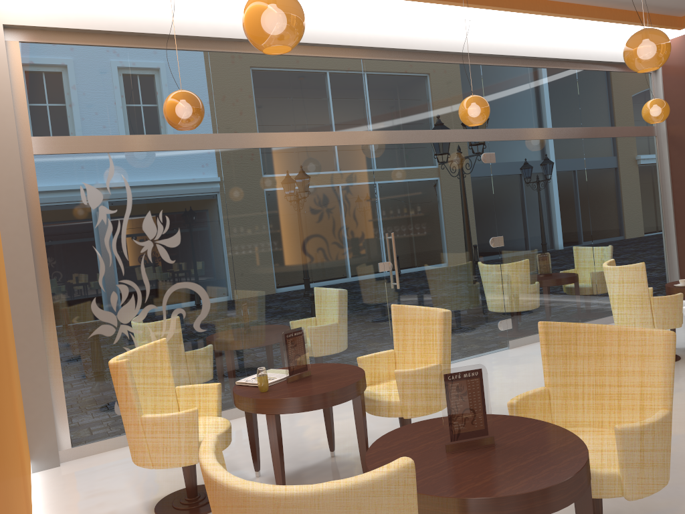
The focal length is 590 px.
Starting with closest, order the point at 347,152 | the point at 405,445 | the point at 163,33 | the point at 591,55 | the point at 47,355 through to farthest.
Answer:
the point at 405,445 → the point at 47,355 → the point at 163,33 → the point at 347,152 → the point at 591,55

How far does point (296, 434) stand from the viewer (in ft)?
16.1

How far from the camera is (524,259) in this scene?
7276 millimetres

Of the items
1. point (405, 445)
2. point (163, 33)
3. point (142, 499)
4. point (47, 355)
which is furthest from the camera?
point (163, 33)

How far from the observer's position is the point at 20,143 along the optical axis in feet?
15.5

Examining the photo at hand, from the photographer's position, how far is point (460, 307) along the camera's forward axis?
6796mm

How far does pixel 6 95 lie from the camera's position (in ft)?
15.1

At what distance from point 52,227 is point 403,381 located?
3.09 metres

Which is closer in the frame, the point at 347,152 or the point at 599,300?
the point at 347,152

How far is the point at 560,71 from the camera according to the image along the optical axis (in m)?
7.63

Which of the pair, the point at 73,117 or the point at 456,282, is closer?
the point at 73,117

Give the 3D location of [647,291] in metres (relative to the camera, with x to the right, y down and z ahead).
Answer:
(2.91, 0.33, 5.66)

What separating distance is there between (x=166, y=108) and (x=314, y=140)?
192 centimetres

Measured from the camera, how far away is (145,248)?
5.16 m

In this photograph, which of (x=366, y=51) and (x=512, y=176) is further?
(x=512, y=176)

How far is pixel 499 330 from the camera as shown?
278 inches

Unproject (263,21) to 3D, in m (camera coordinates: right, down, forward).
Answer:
(-0.36, -1.06, 2.68)

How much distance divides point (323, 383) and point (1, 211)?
9.48ft

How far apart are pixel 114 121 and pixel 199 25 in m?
1.17

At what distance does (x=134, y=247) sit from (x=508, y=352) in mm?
4358

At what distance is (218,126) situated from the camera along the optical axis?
5.49 m

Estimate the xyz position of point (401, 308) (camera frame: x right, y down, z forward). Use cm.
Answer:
(45, 39, 453)

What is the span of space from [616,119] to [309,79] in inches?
183
